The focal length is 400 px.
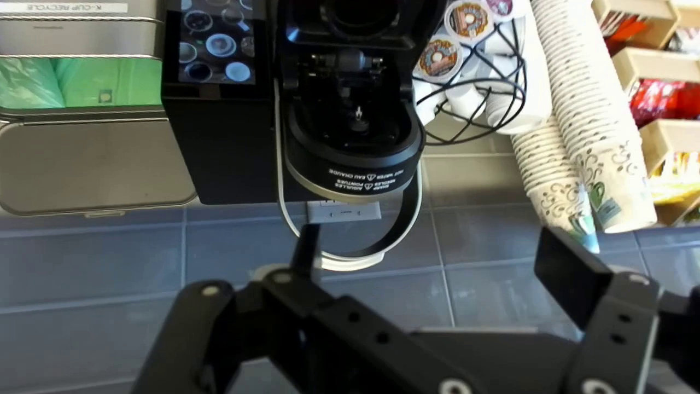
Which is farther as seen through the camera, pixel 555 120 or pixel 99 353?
pixel 555 120

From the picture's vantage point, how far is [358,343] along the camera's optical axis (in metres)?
0.083

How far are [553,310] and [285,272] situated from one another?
69.3cm

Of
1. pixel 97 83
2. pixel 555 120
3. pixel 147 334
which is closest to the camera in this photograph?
pixel 97 83

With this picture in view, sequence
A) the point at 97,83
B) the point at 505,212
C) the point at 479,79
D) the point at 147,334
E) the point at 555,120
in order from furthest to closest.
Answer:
the point at 505,212 → the point at 555,120 → the point at 147,334 → the point at 97,83 → the point at 479,79

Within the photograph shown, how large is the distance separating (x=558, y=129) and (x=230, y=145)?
49.2 centimetres

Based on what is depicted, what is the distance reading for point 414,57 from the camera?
0.334 m

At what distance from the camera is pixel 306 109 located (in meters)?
0.304

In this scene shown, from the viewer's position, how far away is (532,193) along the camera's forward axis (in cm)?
63.4

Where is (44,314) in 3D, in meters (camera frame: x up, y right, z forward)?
(-0.154, -0.408, 0.530)

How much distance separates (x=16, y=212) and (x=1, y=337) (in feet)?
0.585

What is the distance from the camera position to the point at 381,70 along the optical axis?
0.333 m

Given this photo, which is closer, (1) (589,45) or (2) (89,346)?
(2) (89,346)

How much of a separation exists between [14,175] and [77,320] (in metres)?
0.203

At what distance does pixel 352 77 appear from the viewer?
327 mm

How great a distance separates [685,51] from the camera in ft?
2.323

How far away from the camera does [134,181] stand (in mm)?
492

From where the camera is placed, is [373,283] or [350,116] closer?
[350,116]

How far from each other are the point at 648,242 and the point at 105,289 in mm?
951

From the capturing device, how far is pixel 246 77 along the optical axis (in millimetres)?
311

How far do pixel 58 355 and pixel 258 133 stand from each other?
0.424 m

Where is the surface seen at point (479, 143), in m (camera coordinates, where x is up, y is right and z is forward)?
(0.107, 0.245, 0.776)

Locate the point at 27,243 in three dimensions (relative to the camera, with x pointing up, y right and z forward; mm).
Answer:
(-63, -450, 555)
